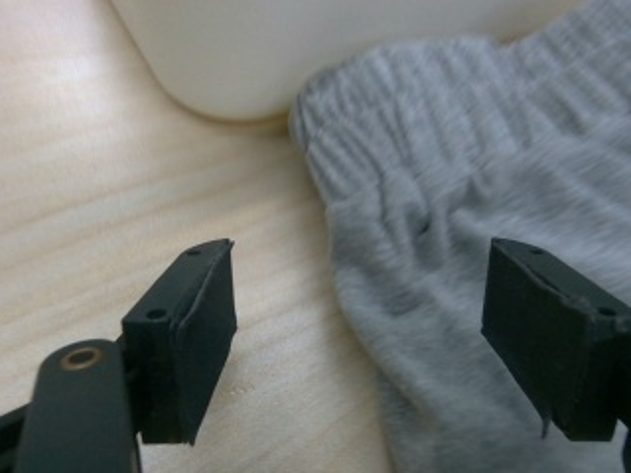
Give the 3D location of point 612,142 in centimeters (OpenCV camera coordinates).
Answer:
(9.1, -2.9, 12.8)

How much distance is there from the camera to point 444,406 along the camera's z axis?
91 mm

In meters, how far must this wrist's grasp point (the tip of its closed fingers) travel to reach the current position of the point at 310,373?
0.034

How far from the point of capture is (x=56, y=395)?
54mm

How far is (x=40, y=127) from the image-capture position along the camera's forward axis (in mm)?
151

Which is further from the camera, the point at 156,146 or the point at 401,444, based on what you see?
the point at 156,146

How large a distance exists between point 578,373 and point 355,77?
4.24 inches

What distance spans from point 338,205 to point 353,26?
0.072 m

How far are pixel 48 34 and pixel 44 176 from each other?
2.94 inches

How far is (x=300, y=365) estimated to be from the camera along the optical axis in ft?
0.391

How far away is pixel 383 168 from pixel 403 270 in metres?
0.028

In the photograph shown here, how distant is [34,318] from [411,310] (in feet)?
0.331

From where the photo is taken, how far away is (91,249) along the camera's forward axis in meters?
0.130

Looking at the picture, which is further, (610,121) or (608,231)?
(610,121)

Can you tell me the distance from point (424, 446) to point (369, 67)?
11.2 centimetres

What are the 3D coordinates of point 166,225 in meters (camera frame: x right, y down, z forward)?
(-0.047, -0.003, 0.137)

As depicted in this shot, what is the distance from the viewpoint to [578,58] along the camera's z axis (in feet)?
0.488

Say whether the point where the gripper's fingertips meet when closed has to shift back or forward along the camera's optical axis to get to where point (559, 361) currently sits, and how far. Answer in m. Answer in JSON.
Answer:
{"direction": "back", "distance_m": 0.042}

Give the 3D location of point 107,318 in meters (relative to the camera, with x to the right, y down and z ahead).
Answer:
(-0.058, 0.023, 0.120)

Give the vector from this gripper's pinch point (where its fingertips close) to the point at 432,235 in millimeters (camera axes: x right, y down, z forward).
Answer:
(19, -8, 2)

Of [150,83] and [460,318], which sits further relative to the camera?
[150,83]

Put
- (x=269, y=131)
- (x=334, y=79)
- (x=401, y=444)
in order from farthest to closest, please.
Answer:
(x=269, y=131) > (x=334, y=79) > (x=401, y=444)

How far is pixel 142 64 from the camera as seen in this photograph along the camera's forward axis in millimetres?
174

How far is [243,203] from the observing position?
0.144 meters

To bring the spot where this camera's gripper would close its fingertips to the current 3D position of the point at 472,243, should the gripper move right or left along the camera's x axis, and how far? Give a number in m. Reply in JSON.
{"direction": "right", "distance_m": 0.029}

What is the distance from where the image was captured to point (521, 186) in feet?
0.400

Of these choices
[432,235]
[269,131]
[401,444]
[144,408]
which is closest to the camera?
[144,408]
